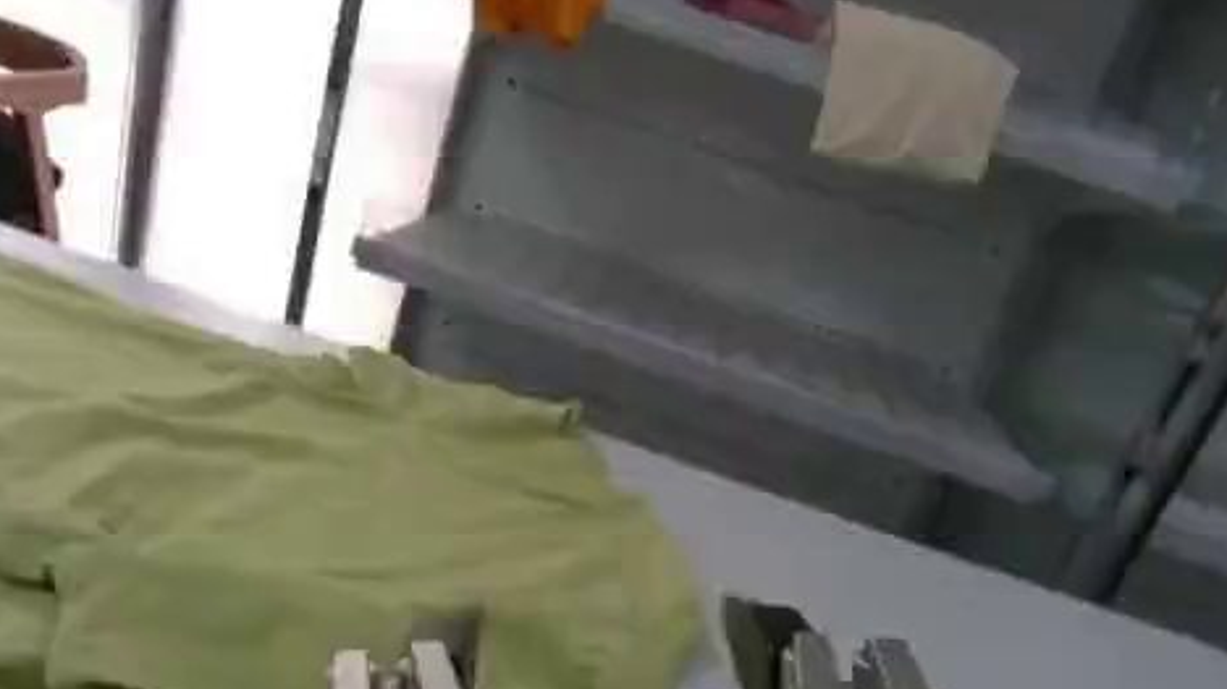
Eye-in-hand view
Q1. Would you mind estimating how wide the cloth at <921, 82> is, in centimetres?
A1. 18.8

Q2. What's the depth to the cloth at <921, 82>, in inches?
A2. 36.4

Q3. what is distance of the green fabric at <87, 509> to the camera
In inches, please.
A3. 12.6

